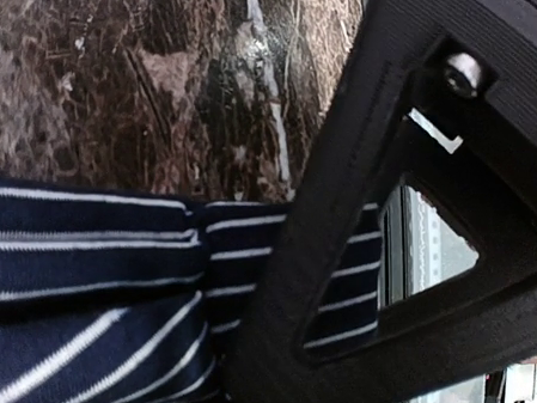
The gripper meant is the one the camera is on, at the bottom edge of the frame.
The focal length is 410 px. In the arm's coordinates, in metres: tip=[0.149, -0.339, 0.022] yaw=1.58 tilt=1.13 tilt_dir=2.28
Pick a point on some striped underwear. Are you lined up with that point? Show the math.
Striped underwear: at (54, 281)
Going straight down, the gripper lands at: (255, 382)
Error right in the image ~ -0.061 m
Error up in the image ~ 0.031 m
Image right, in the arm's axes = (cos(yaw), sin(yaw)) = (cos(1.58), sin(1.58)) = (-0.009, 1.000)
Image up, in the arm's axes = (-sin(yaw), cos(yaw)) = (-1.000, -0.009)
Move = error right * image right + error up * image up = -0.061 * (-0.009, 1.000) + 0.031 * (-1.000, -0.009) = (-0.030, -0.061) m
Goal = tip + move = (0.149, -0.339) + (-0.030, -0.061) = (0.119, -0.400) m
Distance to move = sqrt((-0.030)**2 + (-0.061)**2) = 0.068 m
Lined up (within 0.02 m)? 0.068 >= 0.02, so no
